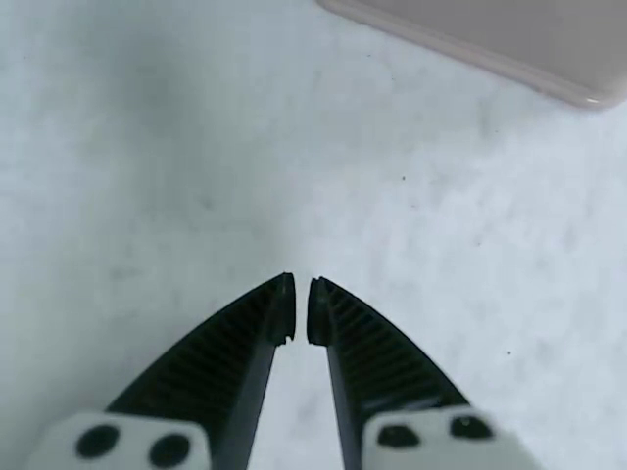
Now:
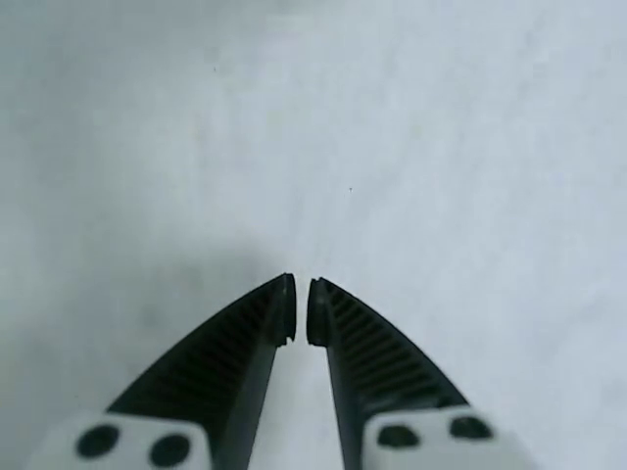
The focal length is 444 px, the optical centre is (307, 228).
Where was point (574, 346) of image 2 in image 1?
out of view
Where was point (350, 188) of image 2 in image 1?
[507, 350]
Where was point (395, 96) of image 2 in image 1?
[573, 264]
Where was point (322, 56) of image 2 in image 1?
[508, 204]
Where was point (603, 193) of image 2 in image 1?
out of view
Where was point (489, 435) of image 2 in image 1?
on the gripper
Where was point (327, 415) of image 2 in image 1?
out of view
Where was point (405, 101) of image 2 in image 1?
[582, 272]
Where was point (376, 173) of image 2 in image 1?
[537, 341]
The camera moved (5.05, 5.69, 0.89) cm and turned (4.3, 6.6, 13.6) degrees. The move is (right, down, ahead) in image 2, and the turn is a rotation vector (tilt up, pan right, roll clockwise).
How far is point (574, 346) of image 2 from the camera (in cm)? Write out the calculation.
Same point in image 1: out of view, so can't triangulate
Depth by eye ≈ 15.2 cm
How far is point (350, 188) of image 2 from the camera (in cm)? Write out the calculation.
Same point in image 1: (507, 350)
Lens distortion: small
With the camera's turn undone = (507, 350) rotated by (-4.3, -6.6, -13.6) degrees = (478, 336)
Shift in y = 336 − 188 = 148 px
Pixels from centre = 336 − 228 = 108 px
Depth = (focal length × move down − pixels from centre × move ahead) / shift = (444 × 5.69 − 108 × 0.89) / 148 = (2526.36 − 96.12) / 148 = 2430.24 / 148 = 16.4 cm
